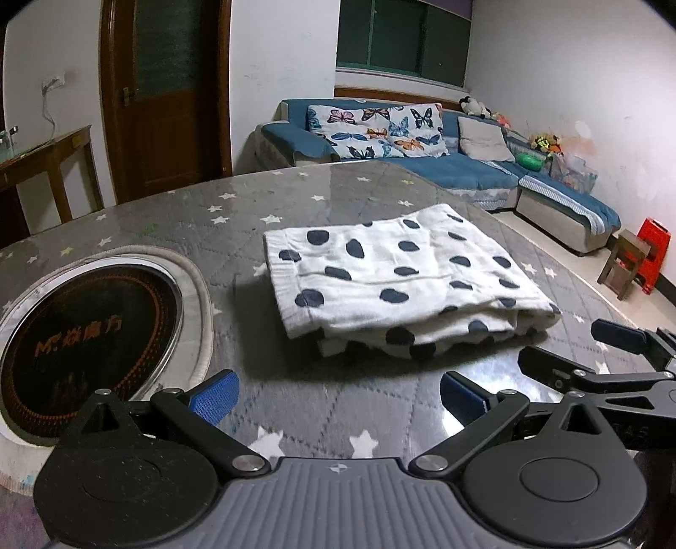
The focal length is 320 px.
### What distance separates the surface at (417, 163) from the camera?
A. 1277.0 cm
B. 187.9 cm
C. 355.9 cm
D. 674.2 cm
B

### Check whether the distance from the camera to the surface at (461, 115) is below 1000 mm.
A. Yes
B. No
B

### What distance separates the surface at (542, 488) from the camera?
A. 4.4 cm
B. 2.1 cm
A

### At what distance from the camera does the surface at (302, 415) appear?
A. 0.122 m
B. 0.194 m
B

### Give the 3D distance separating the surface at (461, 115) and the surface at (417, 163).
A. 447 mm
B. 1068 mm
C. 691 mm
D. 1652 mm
B

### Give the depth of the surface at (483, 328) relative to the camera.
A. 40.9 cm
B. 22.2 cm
B

